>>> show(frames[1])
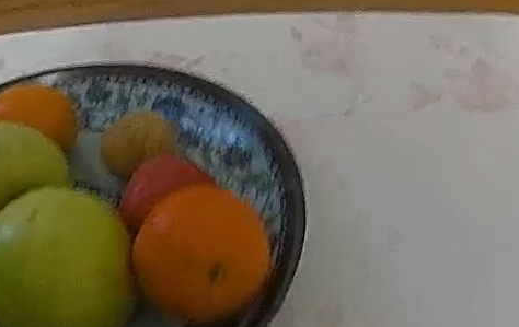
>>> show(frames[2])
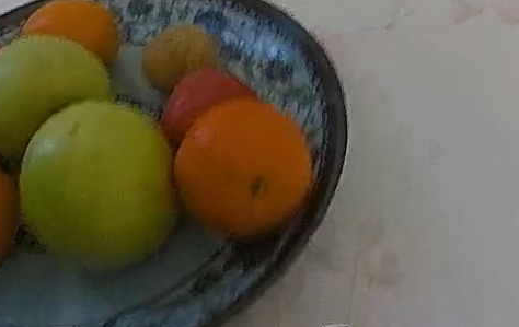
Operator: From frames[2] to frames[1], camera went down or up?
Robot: Up
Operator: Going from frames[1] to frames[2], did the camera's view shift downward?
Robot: Yes
